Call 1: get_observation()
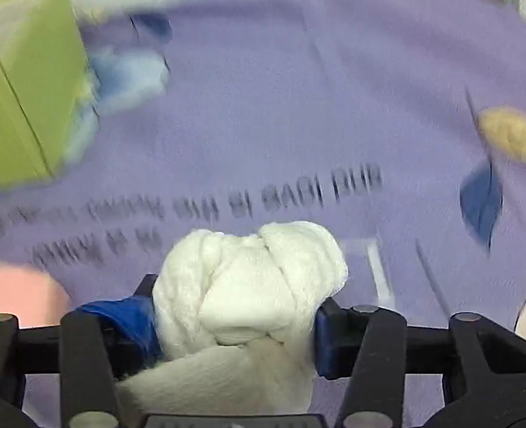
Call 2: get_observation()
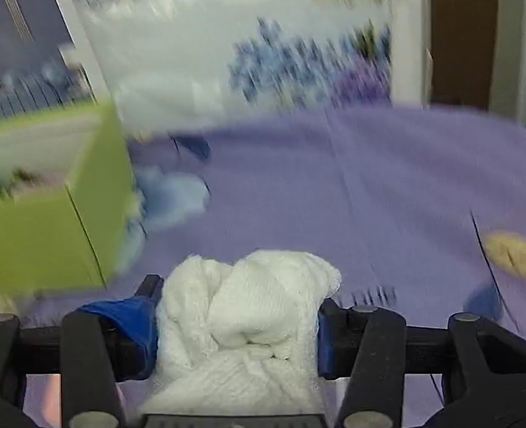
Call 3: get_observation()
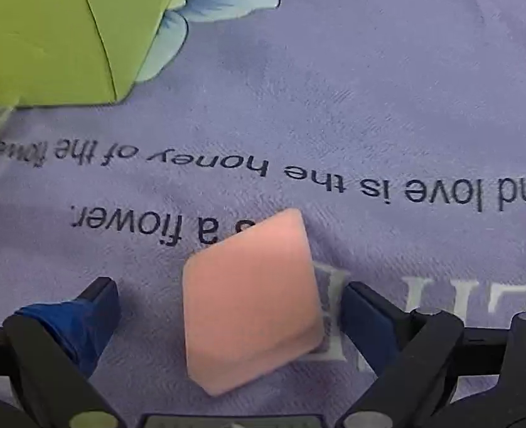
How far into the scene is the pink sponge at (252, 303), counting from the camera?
About 12.4 cm.
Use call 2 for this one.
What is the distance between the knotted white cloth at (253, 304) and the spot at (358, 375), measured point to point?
Roughly 4.6 cm.
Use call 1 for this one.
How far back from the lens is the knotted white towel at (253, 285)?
11.8 cm from the camera.
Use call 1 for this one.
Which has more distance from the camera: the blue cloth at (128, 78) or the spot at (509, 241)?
It's the blue cloth at (128, 78).
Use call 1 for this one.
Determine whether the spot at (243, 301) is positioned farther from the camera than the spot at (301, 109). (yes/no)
no
